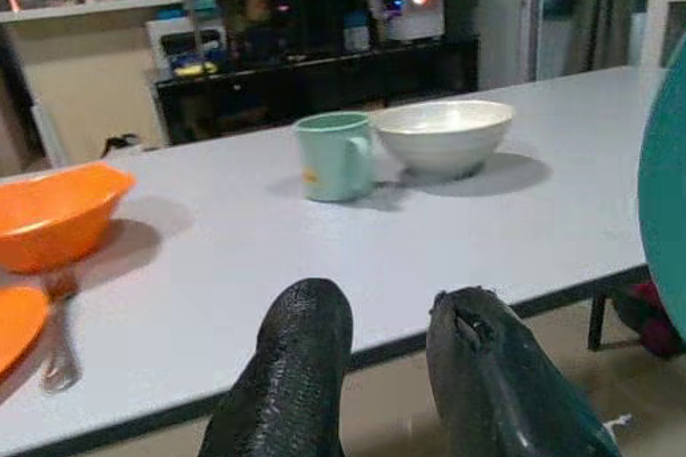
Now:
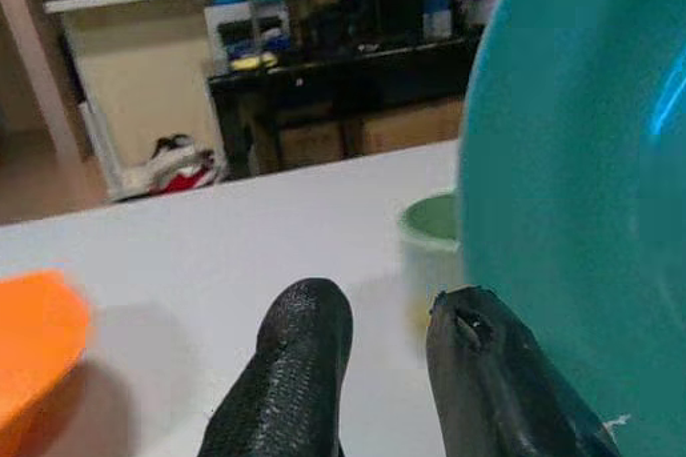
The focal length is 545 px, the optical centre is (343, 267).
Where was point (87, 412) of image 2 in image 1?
[128, 239]
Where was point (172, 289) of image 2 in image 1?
[166, 192]
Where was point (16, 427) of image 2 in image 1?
[99, 225]
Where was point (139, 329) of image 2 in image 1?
[149, 209]
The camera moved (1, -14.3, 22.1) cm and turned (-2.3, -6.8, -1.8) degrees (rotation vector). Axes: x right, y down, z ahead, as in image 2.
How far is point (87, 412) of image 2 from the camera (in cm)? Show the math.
Same point in image 1: (128, 239)
Lens distortion: small
Corrected for the turn = (128, 239) rotated by (2.3, 6.8, 1.8) degrees = (200, 213)
Shift in y = 213 - 412 = -199 px
Pixels from centre = 213 - 267 = -54 px
Depth = (focal length * move down - pixels from centre * move ahead) / shift = (545 * (-14.3) - (-54) * 22.1) / (-199) = (-7793.5 - (-1193.4)) / (-199) = -6600.1 / (-199) = 33.2 cm
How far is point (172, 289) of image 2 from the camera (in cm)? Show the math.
Same point in image 1: (166, 192)
Lens distortion: small
Corrected for the turn = (166, 192) rotated by (2.3, 6.8, 1.8) degrees = (237, 168)
Shift in y = 168 - 289 = -121 px
Pixels from centre = 168 - 267 = -99 px
Depth = (focal length * move down - pixels from centre * move ahead) / shift = (545 * (-14.3) - (-99) * 22.1) / (-121) = (-7793.5 - (-2187.9)) / (-121) = -5605.6 / (-121) = 46.3 cm
